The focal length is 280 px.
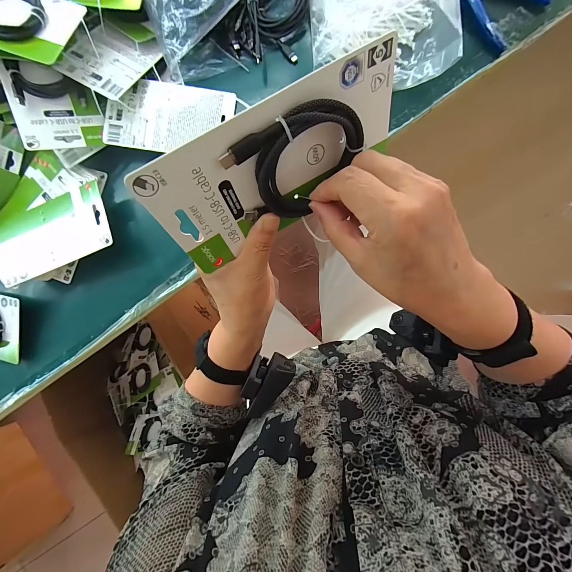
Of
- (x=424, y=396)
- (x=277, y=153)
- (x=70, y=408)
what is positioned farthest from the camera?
(x=70, y=408)

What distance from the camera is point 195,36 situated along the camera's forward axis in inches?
14.23

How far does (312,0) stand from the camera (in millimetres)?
378

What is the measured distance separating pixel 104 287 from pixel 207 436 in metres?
0.29

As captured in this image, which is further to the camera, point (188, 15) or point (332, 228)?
point (188, 15)

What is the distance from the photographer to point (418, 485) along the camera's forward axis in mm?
182

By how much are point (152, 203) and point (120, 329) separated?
31.6 cm

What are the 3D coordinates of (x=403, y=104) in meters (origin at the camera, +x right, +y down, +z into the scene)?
(0.157, -0.242, 0.367)

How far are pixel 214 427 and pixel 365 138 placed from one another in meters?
0.32

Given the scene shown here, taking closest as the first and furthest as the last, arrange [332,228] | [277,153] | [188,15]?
[277,153] < [332,228] < [188,15]

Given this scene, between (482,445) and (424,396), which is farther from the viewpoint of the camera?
(424,396)

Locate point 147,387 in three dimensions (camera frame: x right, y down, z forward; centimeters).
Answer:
(-38.4, 28.3, 76.4)

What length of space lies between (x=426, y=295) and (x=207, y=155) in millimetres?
160

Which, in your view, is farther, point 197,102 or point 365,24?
point 197,102

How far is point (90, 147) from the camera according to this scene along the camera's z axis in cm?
40.3

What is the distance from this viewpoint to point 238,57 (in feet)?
1.33

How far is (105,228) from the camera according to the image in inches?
15.24

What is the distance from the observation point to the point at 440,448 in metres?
0.21

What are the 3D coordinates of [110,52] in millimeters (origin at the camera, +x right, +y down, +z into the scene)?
(-246, -328, 387)

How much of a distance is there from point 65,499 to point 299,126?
1.83 metres

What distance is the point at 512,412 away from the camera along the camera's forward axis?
0.836 ft

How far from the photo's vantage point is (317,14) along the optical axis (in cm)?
37.7

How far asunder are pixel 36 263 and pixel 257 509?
430 millimetres
